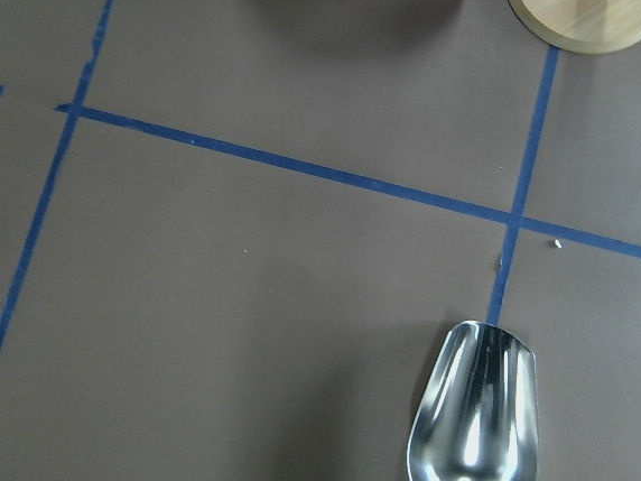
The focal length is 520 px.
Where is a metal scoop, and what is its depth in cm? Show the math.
Location: (474, 433)
Edges: (421, 400), (536, 400)
Span in the image = 536 - 421 = 115 px
Actual span ≈ 9.4 cm
Depth = focal length · actual span / span in the image = 520 · 9.4 / 115 = 42.5 cm
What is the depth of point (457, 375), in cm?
40.6
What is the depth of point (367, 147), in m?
0.45
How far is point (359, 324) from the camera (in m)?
0.43
